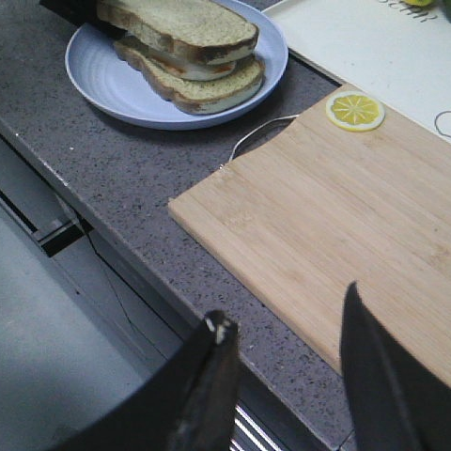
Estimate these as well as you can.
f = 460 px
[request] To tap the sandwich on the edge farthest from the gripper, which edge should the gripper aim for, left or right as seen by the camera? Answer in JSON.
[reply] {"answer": "left"}
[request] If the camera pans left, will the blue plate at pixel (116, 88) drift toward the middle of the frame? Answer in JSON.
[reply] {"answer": "yes"}
